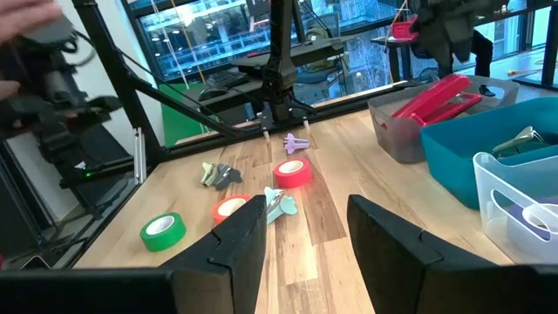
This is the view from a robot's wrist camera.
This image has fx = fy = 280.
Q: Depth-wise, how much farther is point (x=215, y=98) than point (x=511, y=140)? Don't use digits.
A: Eighty centimetres
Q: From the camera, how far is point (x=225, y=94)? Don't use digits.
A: One hundred eighteen centimetres
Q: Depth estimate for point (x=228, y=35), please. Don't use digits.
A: Three hundred fifty-one centimetres
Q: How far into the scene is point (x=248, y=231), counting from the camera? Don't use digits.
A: Seven centimetres
